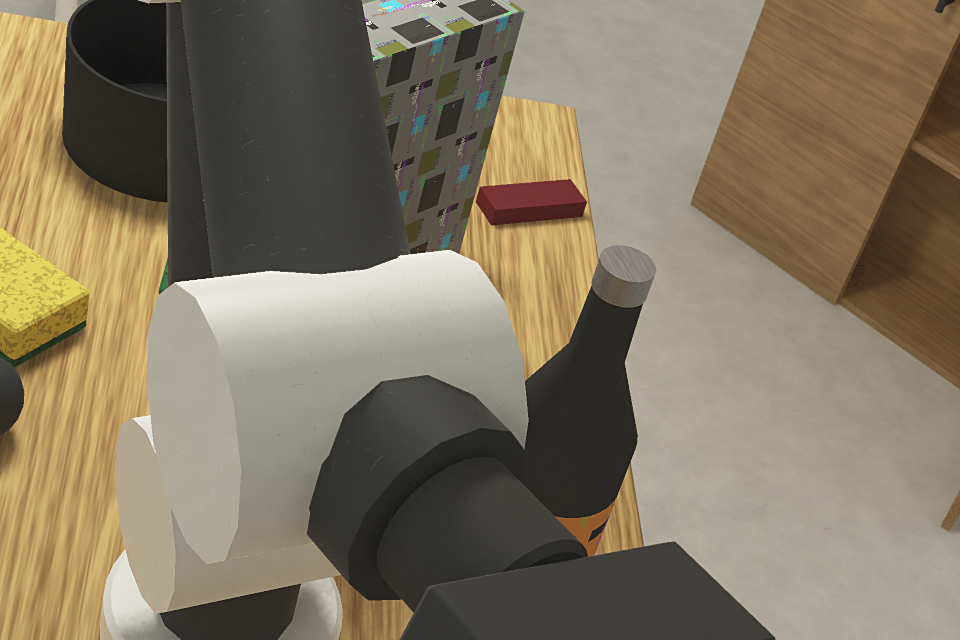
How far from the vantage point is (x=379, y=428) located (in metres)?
0.59

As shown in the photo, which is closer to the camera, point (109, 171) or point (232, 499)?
point (232, 499)

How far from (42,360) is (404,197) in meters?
0.27

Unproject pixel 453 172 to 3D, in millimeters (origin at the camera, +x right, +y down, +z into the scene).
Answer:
(-18, -103, 1168)

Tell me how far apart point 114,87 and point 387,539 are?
2.441 feet

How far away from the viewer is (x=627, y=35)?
3146 millimetres

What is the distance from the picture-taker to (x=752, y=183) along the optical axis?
264.8 cm

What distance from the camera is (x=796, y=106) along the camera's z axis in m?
2.54

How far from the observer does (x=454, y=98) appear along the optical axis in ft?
3.65

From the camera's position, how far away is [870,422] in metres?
2.42

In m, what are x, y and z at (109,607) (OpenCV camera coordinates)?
(-0.211, 0.164, 0.958)

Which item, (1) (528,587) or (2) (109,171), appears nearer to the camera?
(1) (528,587)

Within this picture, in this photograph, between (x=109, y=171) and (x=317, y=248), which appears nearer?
(x=317, y=248)

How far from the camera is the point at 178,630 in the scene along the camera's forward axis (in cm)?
94.8

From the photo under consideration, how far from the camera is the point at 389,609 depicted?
1047 mm

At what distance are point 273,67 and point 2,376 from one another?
44.3 centimetres

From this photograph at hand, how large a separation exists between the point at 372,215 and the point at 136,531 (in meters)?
0.33

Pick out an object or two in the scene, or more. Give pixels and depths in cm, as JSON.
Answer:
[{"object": "block", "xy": [530, 202], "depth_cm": 139.1}]
